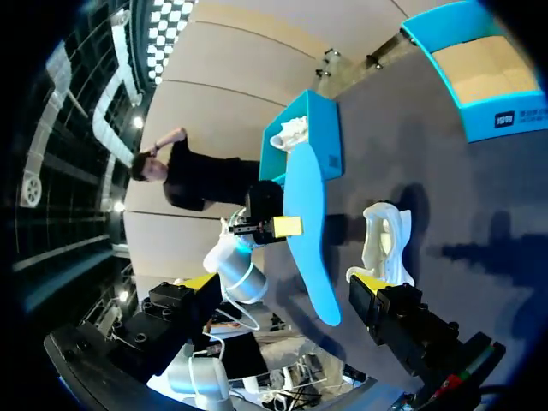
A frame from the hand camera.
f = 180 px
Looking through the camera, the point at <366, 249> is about 0.357 meters away.
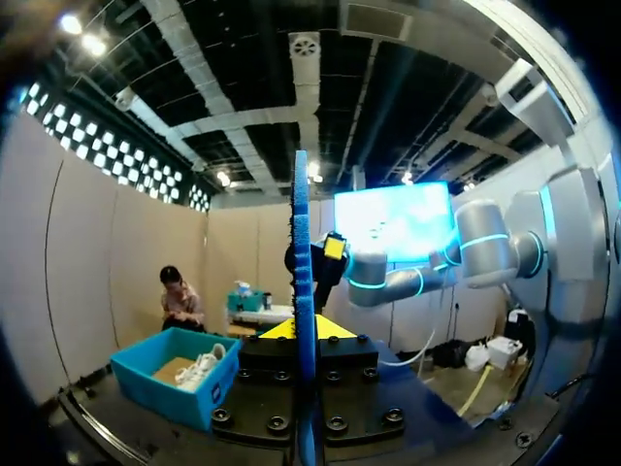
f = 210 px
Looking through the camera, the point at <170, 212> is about 2.167 meters away.
